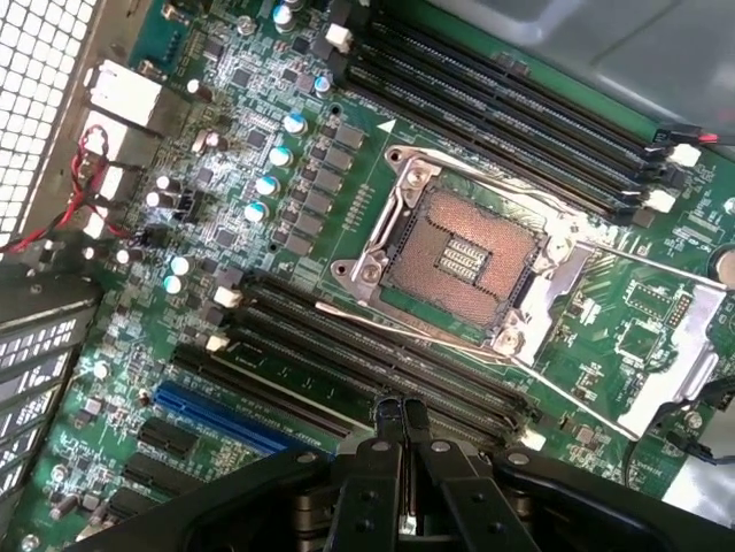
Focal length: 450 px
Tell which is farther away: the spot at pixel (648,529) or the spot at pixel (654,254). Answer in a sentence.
Of the spot at pixel (648,529) and the spot at pixel (654,254), the one with the larger depth is the spot at pixel (654,254).
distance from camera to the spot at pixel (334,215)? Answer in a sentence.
The picture puts the spot at pixel (334,215) at a depth of 0.20 m.
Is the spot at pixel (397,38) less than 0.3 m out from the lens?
Yes.
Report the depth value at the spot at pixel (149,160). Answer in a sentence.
Measured from the camera, the spot at pixel (149,160) is 0.20 m away.
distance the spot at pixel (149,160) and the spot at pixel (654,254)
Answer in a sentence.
The distance separating the spot at pixel (149,160) and the spot at pixel (654,254) is roughly 0.23 m.
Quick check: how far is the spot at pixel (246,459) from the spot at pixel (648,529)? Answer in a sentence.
The direct distance between the spot at pixel (246,459) and the spot at pixel (648,529) works out to 0.18 m.
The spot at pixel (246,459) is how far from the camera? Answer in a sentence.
The depth at the spot at pixel (246,459) is 0.22 m.
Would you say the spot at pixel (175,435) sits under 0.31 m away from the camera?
Yes.
